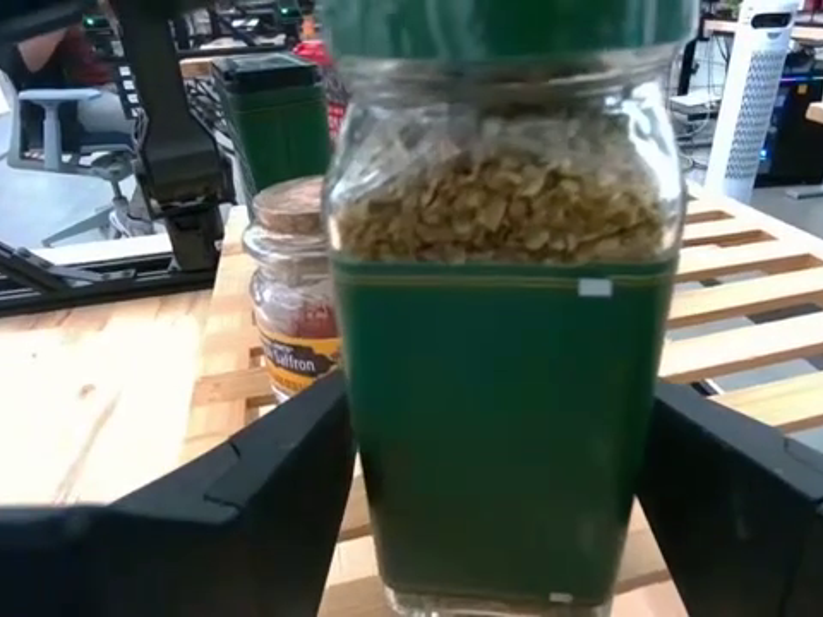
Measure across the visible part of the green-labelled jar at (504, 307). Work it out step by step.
Physical size: about 4.4 cm
Endpoints: (338, 307), (667, 307)
Apparent size = 667 - 338 = 329 px
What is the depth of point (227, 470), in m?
0.066
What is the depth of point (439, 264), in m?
0.071
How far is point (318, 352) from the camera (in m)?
0.145
